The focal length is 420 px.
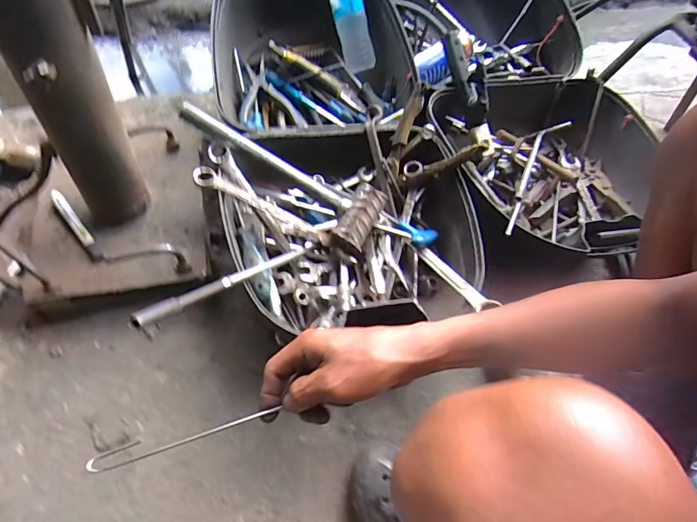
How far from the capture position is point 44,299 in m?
0.558

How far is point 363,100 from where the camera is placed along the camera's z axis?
34.00 inches

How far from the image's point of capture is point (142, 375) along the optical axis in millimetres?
573

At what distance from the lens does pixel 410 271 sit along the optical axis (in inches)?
26.67

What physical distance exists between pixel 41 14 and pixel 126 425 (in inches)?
18.71

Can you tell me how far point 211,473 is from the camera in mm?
524

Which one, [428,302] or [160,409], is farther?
[428,302]

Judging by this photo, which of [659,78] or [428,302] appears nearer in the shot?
[428,302]

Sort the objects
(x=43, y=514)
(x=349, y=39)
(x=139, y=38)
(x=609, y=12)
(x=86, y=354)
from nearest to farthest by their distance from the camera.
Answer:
(x=43, y=514) → (x=86, y=354) → (x=349, y=39) → (x=139, y=38) → (x=609, y=12)

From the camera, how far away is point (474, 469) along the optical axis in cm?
16.8

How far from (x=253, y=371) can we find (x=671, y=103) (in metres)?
1.260

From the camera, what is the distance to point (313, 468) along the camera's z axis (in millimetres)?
529

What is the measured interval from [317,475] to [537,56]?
1055mm

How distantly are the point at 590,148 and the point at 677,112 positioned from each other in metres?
0.336

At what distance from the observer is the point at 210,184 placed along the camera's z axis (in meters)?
0.573

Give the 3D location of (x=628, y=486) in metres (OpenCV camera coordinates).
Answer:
(0.096, 0.078, 0.147)

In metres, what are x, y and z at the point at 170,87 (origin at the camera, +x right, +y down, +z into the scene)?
(-0.570, -0.553, 1.315)

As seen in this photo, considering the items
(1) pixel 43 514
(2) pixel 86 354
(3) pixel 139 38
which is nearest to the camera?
(1) pixel 43 514

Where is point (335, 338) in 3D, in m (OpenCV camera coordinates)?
(-0.010, 0.060, 0.325)

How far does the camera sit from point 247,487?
51.8 cm

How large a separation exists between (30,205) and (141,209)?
0.683 feet

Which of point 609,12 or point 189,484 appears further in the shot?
point 609,12

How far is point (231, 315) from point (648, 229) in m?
0.520
